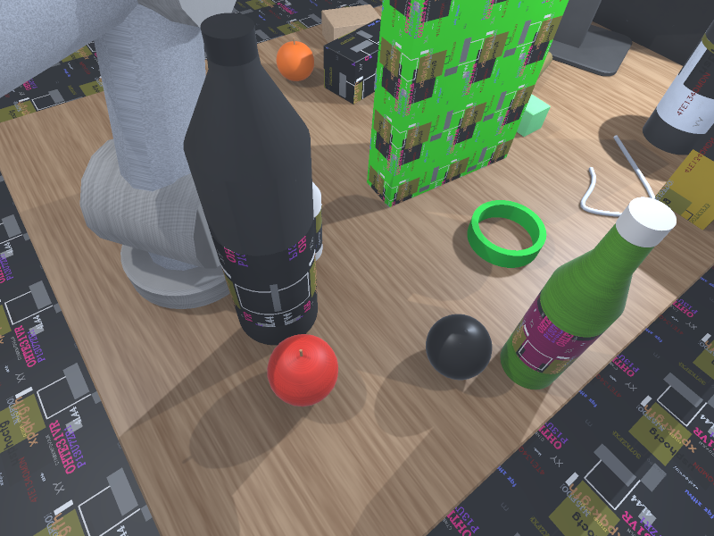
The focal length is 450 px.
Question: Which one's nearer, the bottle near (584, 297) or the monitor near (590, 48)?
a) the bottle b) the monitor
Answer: a

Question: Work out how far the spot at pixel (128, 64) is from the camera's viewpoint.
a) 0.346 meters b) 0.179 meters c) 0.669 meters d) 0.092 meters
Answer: a

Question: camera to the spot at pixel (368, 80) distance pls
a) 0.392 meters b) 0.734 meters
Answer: b

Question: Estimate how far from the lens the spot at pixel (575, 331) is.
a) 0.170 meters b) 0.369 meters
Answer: b

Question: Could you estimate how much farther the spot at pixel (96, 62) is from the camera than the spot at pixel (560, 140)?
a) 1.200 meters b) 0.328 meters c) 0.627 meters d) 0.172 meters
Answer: a

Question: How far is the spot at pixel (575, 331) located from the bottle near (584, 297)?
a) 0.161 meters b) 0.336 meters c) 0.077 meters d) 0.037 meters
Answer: d

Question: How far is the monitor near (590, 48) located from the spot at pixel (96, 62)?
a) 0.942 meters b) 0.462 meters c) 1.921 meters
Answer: c

